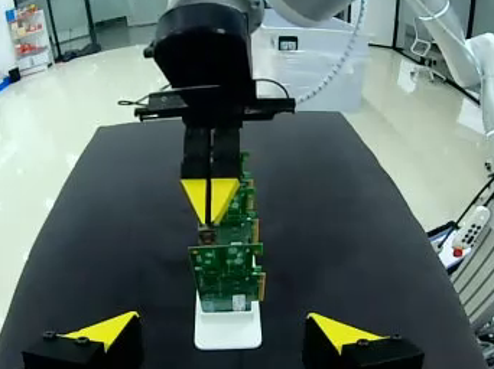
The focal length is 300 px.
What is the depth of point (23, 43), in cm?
433.9
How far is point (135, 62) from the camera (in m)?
4.253
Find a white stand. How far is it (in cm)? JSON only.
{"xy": [233, 329], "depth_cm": 34.8}
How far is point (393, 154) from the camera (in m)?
2.129
